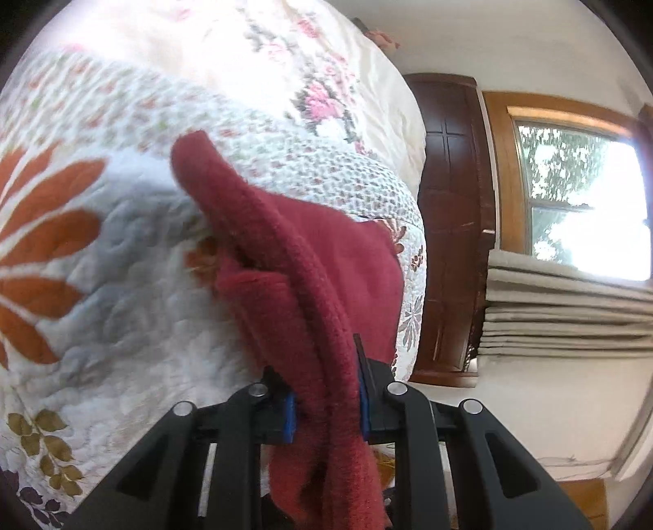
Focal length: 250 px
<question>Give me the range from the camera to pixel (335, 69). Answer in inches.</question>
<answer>22.7</answer>
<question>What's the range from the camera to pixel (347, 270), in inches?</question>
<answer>11.9</answer>
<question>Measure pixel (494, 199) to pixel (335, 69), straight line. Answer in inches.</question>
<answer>38.0</answer>
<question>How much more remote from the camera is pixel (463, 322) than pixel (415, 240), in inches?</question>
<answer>18.4</answer>
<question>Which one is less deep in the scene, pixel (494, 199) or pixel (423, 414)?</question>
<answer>pixel (423, 414)</answer>
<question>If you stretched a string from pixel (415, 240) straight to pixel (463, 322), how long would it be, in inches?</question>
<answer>28.7</answer>
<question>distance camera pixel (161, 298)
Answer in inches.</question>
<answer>5.7</answer>
